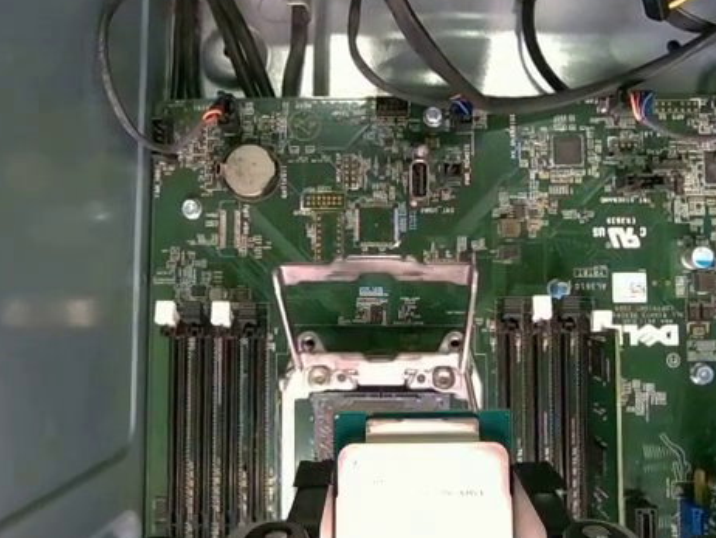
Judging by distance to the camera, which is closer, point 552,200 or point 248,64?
point 552,200

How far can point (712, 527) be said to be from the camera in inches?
8.11

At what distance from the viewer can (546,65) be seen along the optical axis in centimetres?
23.5

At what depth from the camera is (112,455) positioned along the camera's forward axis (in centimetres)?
22.0

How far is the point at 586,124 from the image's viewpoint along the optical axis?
0.762ft

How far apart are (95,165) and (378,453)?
0.134 m

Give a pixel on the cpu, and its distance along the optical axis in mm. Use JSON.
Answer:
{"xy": [422, 523], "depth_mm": 146}

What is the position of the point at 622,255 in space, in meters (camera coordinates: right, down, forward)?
(0.101, -0.005, 0.229)

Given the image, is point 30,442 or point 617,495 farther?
point 617,495

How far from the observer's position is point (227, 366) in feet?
0.773

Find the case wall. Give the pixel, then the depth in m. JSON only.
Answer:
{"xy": [14, 175], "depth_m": 0.163}

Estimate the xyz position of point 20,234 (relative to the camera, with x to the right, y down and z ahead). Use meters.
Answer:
(-0.090, -0.009, 0.167)

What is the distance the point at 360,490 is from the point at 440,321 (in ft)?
0.322

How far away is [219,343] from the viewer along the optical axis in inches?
9.27

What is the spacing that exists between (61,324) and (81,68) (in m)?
0.081

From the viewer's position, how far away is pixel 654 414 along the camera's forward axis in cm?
22.7

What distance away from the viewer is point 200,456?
9.28 inches

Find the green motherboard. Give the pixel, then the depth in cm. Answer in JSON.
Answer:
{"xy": [509, 191], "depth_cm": 23.3}

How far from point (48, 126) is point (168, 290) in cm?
8.2

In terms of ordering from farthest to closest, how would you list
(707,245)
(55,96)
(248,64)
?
(248,64) > (707,245) > (55,96)
